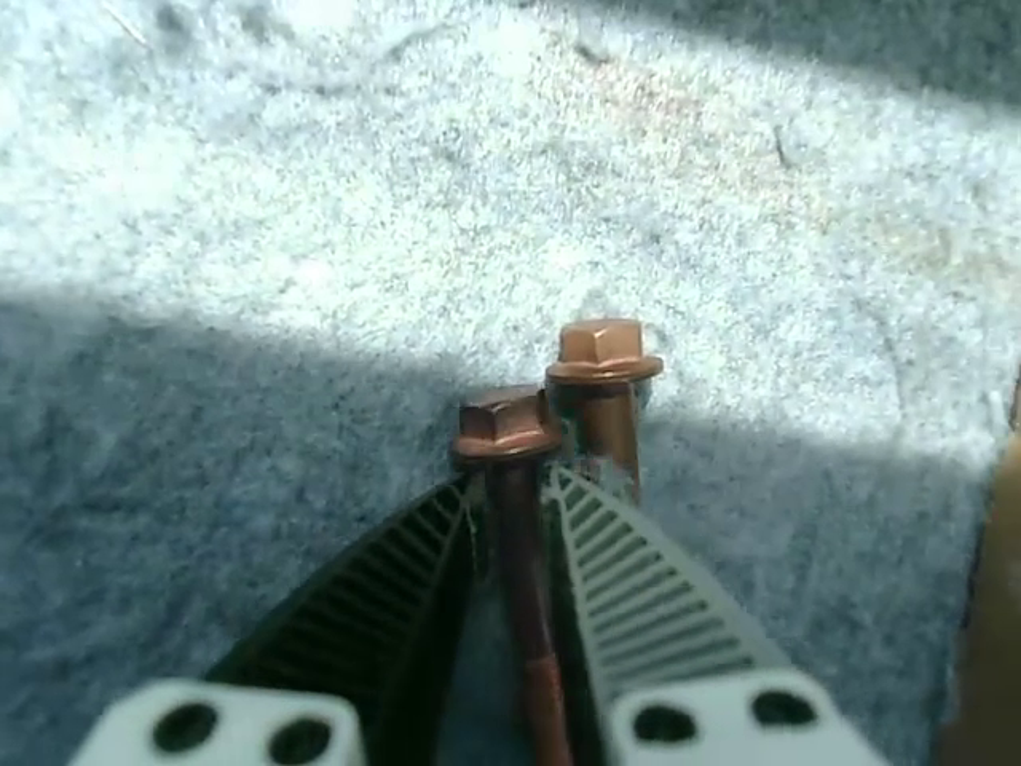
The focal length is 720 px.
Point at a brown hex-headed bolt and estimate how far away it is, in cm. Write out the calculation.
Position in the image: (600, 366)
Endpoints: (586, 472), (614, 319)
Apparent size = sqrt((614 - 586)^2 + (472 - 319)^2) = 156 px
Real size: about 2.6 cm
Depth = focal length * real size / apparent size = 720 * 2.6 / 156 = 12.0 cm
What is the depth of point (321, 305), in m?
0.124
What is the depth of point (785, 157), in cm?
14.3
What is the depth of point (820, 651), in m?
0.147
